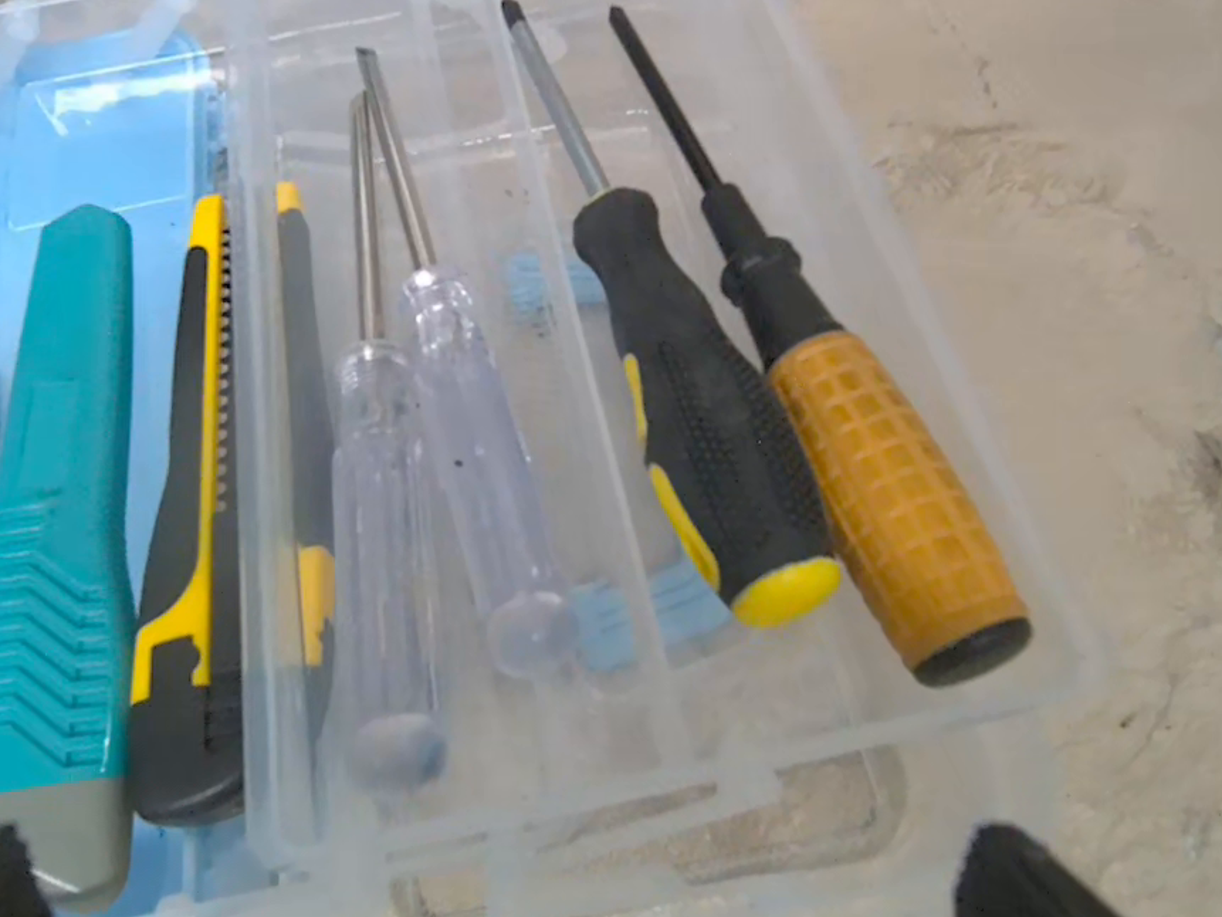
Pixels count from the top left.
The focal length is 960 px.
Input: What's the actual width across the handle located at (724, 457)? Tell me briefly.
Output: Around 22 mm, I'd say.
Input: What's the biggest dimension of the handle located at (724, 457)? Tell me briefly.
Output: Best guess, 84 mm.
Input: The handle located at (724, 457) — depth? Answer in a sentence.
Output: The depth is 154 mm.
